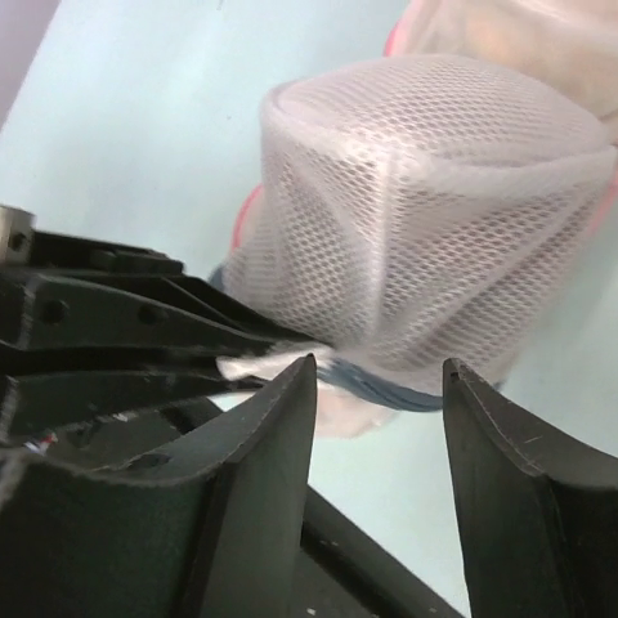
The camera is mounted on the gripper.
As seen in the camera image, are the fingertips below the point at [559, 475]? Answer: No.
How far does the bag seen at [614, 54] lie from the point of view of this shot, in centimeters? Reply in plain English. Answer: Its depth is about 25.7cm.
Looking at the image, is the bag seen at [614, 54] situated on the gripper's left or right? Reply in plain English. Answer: right
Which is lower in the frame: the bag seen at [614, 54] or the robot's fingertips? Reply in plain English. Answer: In the frame, the robot's fingertips appear lower than the bag seen at [614, 54].
